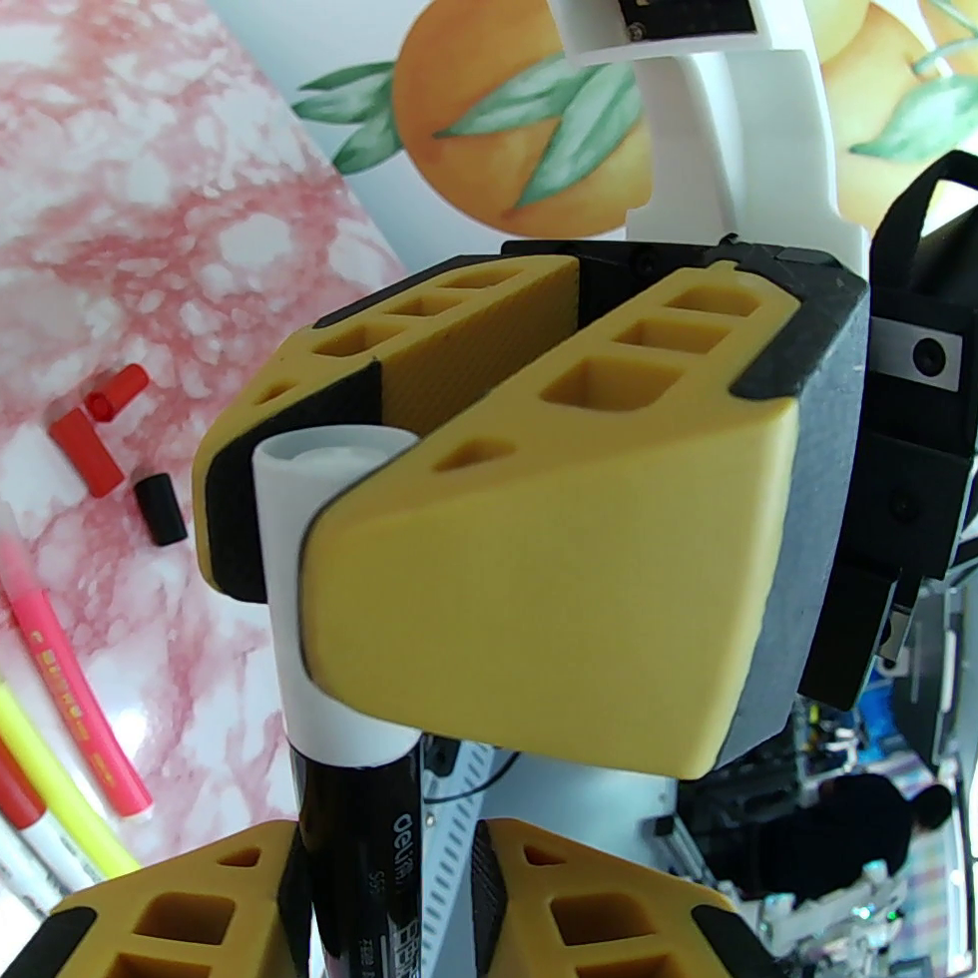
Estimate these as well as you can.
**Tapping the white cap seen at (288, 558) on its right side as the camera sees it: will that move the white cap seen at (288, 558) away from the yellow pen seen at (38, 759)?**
no

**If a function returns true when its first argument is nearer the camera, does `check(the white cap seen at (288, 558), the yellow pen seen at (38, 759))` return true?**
yes

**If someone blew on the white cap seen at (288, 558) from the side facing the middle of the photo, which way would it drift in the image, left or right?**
left

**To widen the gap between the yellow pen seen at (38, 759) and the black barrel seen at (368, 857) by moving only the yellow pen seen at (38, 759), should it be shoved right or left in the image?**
left

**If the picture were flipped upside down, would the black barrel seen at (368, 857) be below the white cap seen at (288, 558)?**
no

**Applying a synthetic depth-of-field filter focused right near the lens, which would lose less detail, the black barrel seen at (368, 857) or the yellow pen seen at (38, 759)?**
the black barrel

